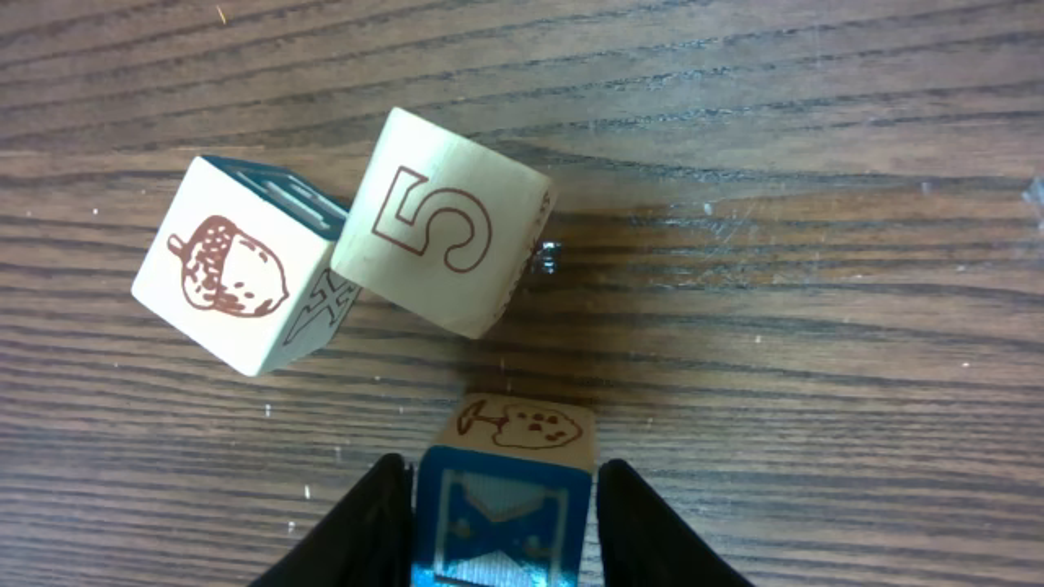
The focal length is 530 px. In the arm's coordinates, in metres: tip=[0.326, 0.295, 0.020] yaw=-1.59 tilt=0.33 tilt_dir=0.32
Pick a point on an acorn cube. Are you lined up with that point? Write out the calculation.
Acorn cube: at (229, 278)
Where the gripper would land: (516, 485)
Error right in the picture ≈ -0.053 m
Error up in the picture ≈ 0.037 m
Picture right, in the arm's axes = (cos(yaw), sin(yaw)) = (cos(-1.59), sin(-1.59)) = (-0.019, -1.000)
Picture up, in the arm's axes = (-sin(yaw), cos(yaw)) = (1.000, -0.019)
Move = error right × picture right + error up × picture up = -0.053 × (-0.019, -1.000) + 0.037 × (1.000, -0.019) = (0.038, 0.052) m
Target = tip + move = (0.326, 0.295) + (0.038, 0.052) = (0.364, 0.347) m
Distance to move = √(0.038² + 0.052²) = 0.064 m
Lined up (within 0.02 m)? 0.064 ≥ 0.02, so no
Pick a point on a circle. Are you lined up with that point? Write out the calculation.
Circle: at (519, 428)
Where the gripper would land: (516, 485)
Error right in the picture ≈ -0.001 m
Error up in the picture ≈ 0.008 m
Picture right, in the arm's axes = (cos(yaw), sin(yaw)) = (cos(-1.59), sin(-1.59)) = (-0.019, -1.000)
Picture up, in the arm's axes = (-sin(yaw), cos(yaw)) = (1.000, -0.019)
Move = error right × picture right + error up × picture up = -0.001 × (-0.019, -1.000) + 0.008 × (1.000, -0.019) = (0.008, 0.001) m
Target = tip + move = (0.326, 0.295) + (0.008, 0.001) = (0.334, 0.296) m
Distance to move = √(0.008² + 0.001²) = 0.008 m
Lined up (within 0.02 m)? 0.008 < 0.02, so yes
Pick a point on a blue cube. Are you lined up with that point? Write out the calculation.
Blue cube: at (499, 489)
Where the gripper would land: (516, 485)
Error right in the picture ≈ -0.002 m
Error up in the picture ≈ 0.005 m
Picture right, in the arm's axes = (cos(yaw), sin(yaw)) = (cos(-1.59), sin(-1.59)) = (-0.019, -1.000)
Picture up, in the arm's axes = (-sin(yaw), cos(yaw)) = (1.000, -0.019)
Move = error right × picture right + error up × picture up = -0.002 × (-0.019, -1.000) + 0.005 × (1.000, -0.019) = (0.005, 0.002) m
Target = tip + move = (0.326, 0.295) + (0.005, 0.002) = (0.331, 0.297) m
Distance to move = √(0.005² + 0.002²) = 0.005 m
Lined up (within 0.02 m)? 0.005 < 0.02, so yes
